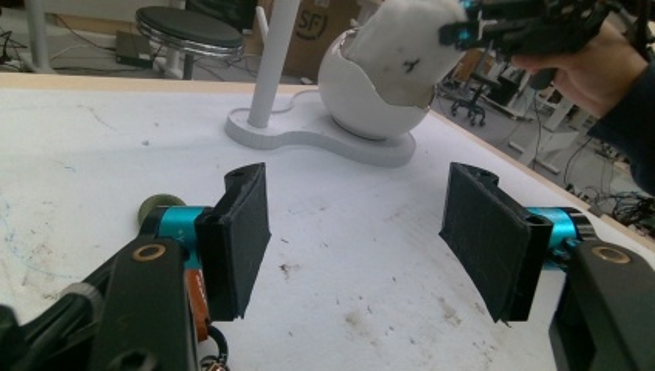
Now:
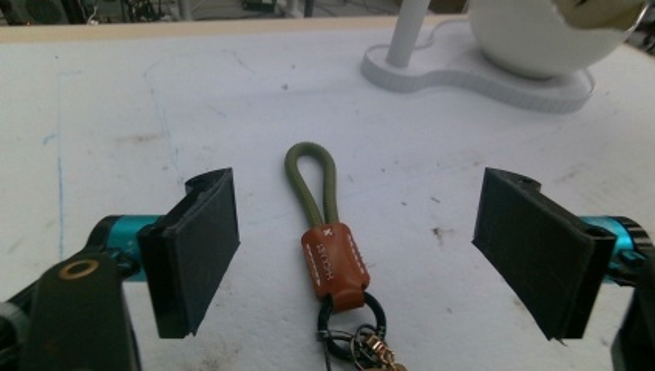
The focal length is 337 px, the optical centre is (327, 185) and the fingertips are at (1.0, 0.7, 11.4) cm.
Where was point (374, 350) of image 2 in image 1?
out of view
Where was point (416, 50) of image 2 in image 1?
[275, 113]
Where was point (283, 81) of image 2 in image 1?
[144, 137]
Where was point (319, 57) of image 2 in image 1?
[183, 117]
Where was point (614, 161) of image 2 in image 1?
[428, 203]
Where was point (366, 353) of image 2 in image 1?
out of view
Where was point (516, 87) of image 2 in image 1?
[357, 146]
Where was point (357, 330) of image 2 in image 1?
[201, 361]
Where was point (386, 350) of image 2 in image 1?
out of view
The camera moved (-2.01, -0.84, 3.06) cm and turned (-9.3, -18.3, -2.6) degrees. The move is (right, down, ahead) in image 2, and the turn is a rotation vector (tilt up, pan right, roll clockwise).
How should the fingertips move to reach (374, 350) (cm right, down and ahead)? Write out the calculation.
Same point in image 1: out of view, so can't triangulate
Depth by eye ≈ 12.7 cm
Right of the camera = (x - centre x) × depth / focal length = (374 - 327) × 12.7 / 337 = 1.8 cm
Down from the camera = (y - centre y) × depth / focal length = (350 - 185) × 12.7 / 337 = 6.2 cm
From the fingertips = (right, down, depth) - fingertips = (1.8, 6.2, 12.7) - (1.0, 0.7, 11.4) = (0.8, 5.5, 1.3) cm
Between the fingers? no
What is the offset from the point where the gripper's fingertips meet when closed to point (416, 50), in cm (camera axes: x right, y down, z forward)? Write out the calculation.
Same point in image 1: (275, 113)
Lens distortion: small
Corrected for the turn = (275, 113) rotated by (9.3, 18.3, 2.6) degrees = (389, 52)
Parallax in x = 389 - 416 = -27 px
Pixels from centre = 389 - 327 = 62 px
Depth = (focal length × move right - pixels from centre × move ahead) / parallax = (337 × (-2.01) - 62 × 3.06) / (-27) = (-677.37 - 189.72) / (-27) = -867.09 / (-27) = 32.1 cm
Right of the camera = (x - centre x) × depth / focal length = (416 - 327) × 32.1 / 337 = 8.5 cm
Down from the camera = (y - centre y) × depth / focal length = (50 - 185) × 32.1 / 337 = -12.9 cm
From the fingertips = (right, down, depth) - fingertips = (8.5, -12.9, 32.1) - (1.0, 0.7, 11.4) = (7.5, -13.6, 20.7) cm
Between the fingers? no
